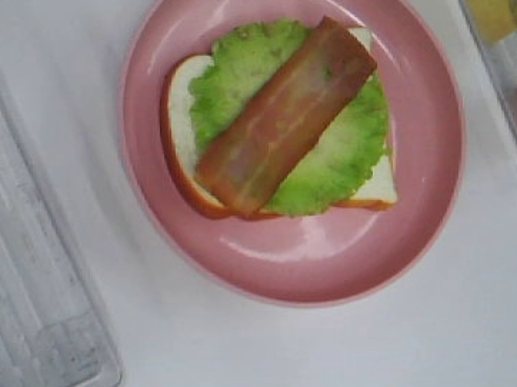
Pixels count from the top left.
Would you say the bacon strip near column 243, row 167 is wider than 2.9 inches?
No
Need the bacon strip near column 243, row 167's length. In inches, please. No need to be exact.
5 inches
